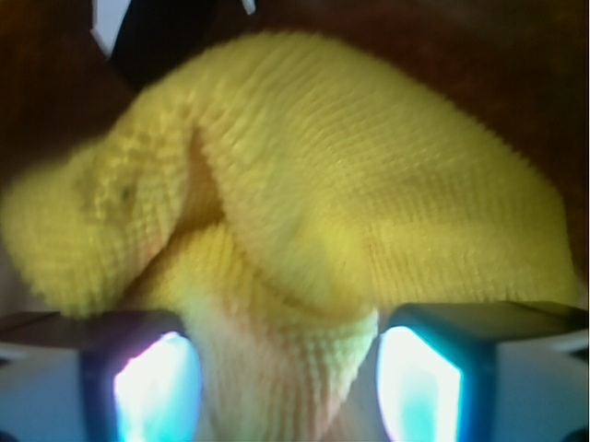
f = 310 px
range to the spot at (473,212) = 6.5 cm.
